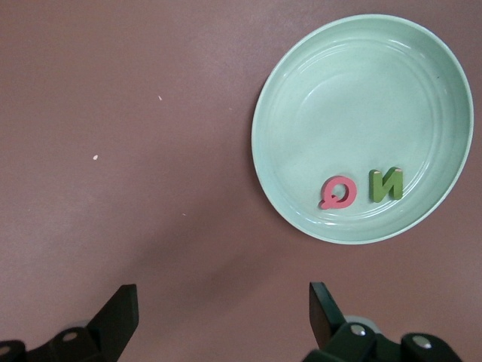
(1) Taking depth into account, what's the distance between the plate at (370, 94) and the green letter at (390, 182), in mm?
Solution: 86 mm
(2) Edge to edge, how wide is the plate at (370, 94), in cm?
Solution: 19.6 cm
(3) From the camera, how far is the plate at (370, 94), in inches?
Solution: 10.5 in
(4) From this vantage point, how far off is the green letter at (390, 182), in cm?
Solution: 27.9 cm
